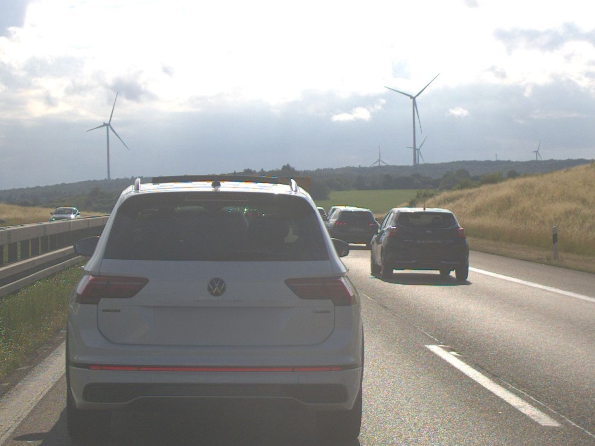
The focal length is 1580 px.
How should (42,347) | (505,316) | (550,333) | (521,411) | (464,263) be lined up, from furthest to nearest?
(464,263)
(505,316)
(550,333)
(42,347)
(521,411)

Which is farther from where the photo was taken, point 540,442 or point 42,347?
point 42,347

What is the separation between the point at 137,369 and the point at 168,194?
1140 mm

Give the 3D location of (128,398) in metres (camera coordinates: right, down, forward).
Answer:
(-0.95, 0.98, 8.86)

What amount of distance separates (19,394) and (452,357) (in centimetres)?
500

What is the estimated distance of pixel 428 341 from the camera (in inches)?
692

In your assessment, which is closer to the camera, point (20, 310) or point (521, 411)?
point (521, 411)

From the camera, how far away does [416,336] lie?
59.2 feet

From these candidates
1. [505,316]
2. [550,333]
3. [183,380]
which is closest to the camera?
[183,380]

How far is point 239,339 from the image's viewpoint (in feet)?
29.3

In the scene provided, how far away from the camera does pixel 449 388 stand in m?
13.1

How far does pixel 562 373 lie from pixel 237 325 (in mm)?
6219

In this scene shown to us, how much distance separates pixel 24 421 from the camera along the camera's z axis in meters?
10.9

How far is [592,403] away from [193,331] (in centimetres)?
465

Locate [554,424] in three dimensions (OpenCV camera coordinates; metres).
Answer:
(1.79, 1.39, 11.10)

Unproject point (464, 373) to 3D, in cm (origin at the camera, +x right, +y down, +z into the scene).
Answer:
(150, 134, 1431)

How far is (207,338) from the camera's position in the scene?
894 cm

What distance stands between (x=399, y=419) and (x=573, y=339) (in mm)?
7465

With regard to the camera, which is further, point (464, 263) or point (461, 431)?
point (464, 263)

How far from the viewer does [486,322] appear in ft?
67.0

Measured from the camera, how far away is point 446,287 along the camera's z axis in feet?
93.7

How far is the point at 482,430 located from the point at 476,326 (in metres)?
8.96

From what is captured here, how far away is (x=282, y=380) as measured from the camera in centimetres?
883
